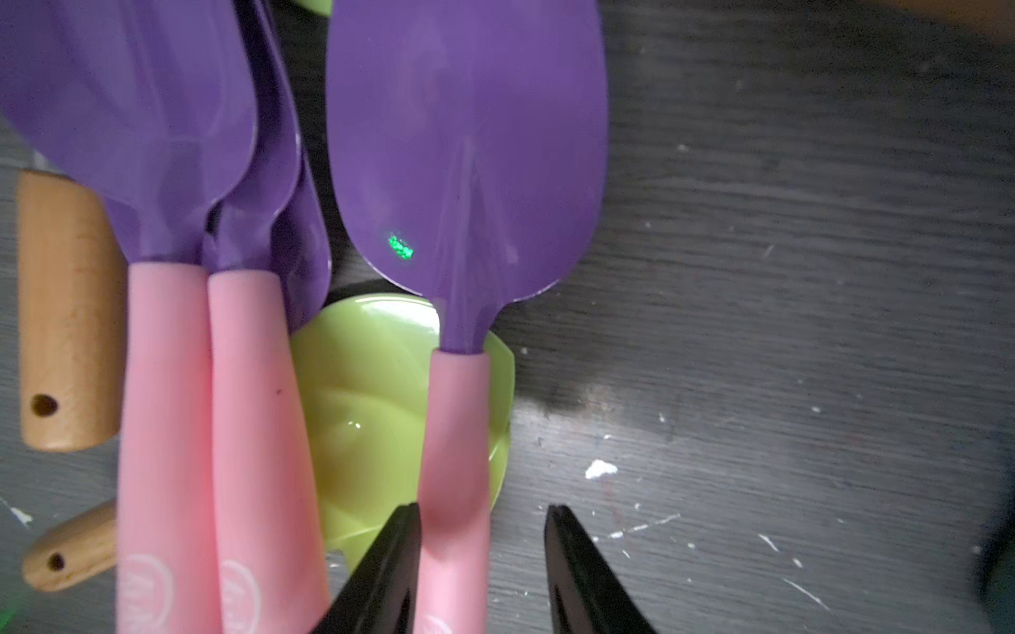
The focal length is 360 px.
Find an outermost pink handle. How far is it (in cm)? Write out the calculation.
Pixel: (456, 611)
Edge pixels: (418, 491), (489, 494)
Apparent size = √((489 - 418)² + (494 - 491)²) = 71 px
Actual size ≈ 1.8 cm
Distance = focal length · actual size / apparent size = 360 · 1.8 / 71 = 9.1 cm
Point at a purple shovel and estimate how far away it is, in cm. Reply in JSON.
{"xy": [128, 86], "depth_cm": 8.6}
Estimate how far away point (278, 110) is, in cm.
8.6
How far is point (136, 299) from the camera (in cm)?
9.0
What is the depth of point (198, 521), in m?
0.088
